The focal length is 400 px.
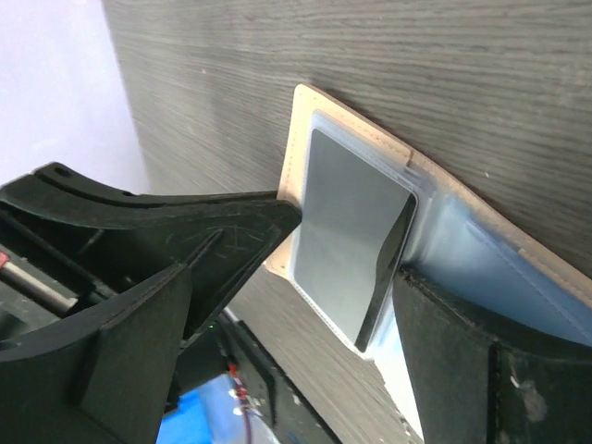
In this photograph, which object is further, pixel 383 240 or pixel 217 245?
pixel 217 245

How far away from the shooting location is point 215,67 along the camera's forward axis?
0.777 ft

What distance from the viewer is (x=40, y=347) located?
7.2cm

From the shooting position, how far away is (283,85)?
7.10 inches

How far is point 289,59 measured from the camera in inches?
6.70

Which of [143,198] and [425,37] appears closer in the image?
[425,37]

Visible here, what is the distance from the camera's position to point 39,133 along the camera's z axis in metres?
0.51

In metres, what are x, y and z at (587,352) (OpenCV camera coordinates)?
(0.052, 0.023, 0.070)

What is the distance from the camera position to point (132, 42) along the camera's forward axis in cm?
37.7

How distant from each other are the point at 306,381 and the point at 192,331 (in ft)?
0.41

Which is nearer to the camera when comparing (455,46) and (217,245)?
(455,46)

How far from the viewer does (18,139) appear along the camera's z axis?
0.50 meters

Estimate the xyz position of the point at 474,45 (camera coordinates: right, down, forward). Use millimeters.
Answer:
(45, -44, 100)

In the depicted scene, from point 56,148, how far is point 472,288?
1.846 feet

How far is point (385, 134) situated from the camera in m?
0.13

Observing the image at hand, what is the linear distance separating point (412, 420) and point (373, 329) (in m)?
0.05

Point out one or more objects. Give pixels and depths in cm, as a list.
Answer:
- grey card [345,198]: 15.5 cm

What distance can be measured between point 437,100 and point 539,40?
3.0 cm
